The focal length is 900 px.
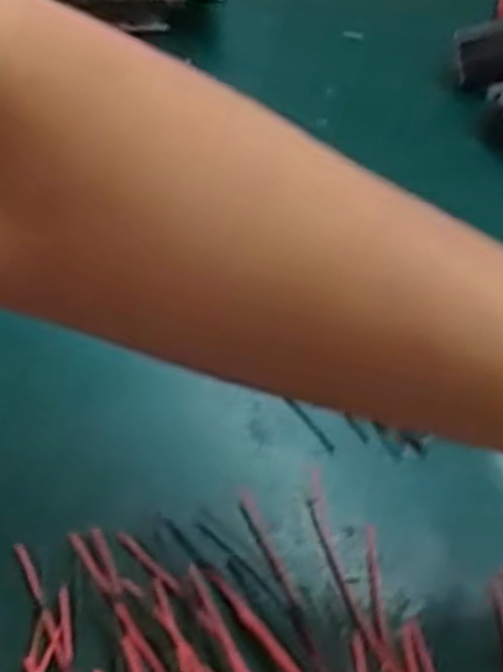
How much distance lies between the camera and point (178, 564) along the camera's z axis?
0.321m

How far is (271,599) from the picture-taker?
0.314 meters

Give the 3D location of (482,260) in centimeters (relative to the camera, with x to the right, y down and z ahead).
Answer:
(6.1, -2.0, 24.0)

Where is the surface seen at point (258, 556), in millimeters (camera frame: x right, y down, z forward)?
(3, 81, 328)

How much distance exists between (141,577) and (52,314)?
4.27 inches

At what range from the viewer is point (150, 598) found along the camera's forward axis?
0.306 metres

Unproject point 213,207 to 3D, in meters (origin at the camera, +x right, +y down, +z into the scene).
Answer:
(-0.010, -0.033, 0.237)

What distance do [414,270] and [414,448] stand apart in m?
0.156

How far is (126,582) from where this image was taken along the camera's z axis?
1.020ft

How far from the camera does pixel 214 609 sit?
30.6 cm

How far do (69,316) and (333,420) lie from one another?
0.155 m

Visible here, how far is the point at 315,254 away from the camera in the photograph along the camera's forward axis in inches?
9.37

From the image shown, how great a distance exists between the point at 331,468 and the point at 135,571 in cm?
9.2

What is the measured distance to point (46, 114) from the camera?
0.222m

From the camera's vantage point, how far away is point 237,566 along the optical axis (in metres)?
0.324

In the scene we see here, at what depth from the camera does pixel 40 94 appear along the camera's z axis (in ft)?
0.720
